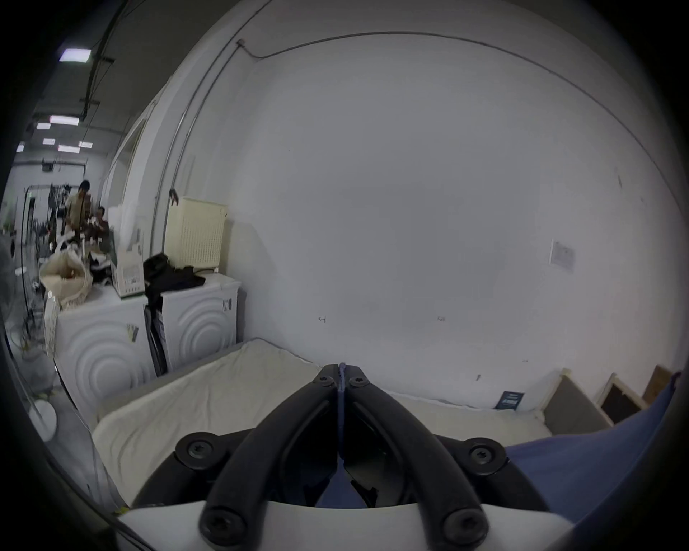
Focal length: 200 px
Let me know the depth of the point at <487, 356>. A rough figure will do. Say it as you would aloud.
Ninety-three centimetres
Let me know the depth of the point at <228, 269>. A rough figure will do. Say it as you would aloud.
One hundred fifty centimetres
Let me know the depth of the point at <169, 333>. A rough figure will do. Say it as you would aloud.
Seventy-four centimetres
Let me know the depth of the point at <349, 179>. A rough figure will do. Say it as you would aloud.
One hundred fourteen centimetres
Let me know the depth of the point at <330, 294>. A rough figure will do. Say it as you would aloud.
One hundred twenty-three centimetres
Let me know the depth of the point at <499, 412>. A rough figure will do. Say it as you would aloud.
Seventy-seven centimetres
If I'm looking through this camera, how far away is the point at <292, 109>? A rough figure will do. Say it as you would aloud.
One hundred twenty-four centimetres
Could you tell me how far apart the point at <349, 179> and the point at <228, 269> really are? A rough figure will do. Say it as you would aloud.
One hundred seventeen centimetres
